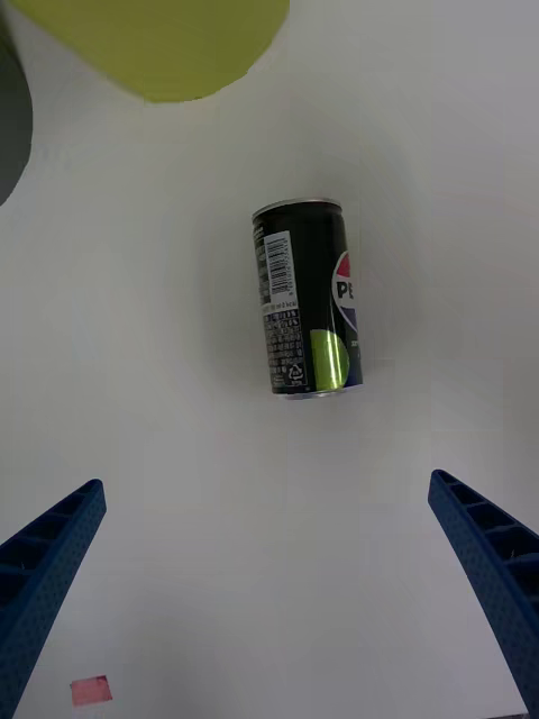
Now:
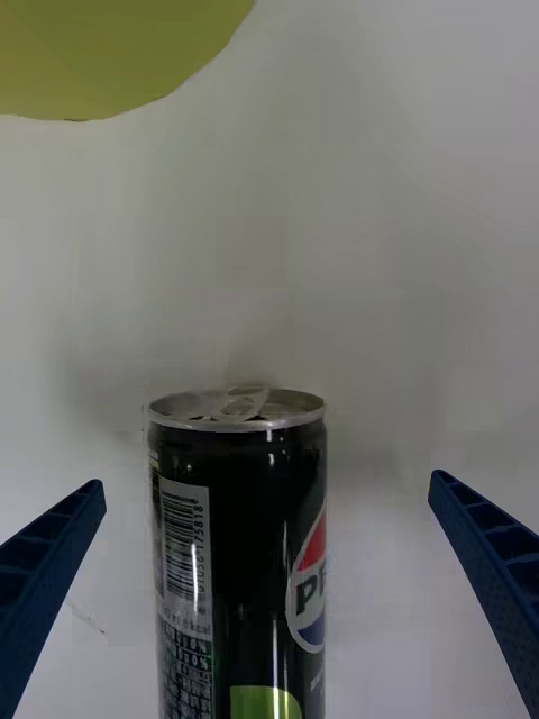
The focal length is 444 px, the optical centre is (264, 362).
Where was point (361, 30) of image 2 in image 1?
[340, 27]
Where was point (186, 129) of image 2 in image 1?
[253, 93]
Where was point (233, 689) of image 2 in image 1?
[311, 331]
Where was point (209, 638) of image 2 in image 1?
[296, 307]
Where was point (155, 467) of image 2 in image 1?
[261, 235]
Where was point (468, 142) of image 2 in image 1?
[403, 72]
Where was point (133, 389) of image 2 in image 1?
[235, 238]
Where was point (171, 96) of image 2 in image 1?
[243, 77]
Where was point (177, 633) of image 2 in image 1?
[280, 313]
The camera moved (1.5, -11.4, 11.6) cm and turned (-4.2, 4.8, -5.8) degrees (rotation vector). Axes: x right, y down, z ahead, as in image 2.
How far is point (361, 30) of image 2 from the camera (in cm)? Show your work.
Match in image 1: (340, 27)
Lens distortion: too large to triangulate
Depth by eye ≈ 13.8 cm
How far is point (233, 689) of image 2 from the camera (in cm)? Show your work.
Match in image 1: (311, 331)
Lens distortion: too large to triangulate
Depth by eye ≈ 11.1 cm
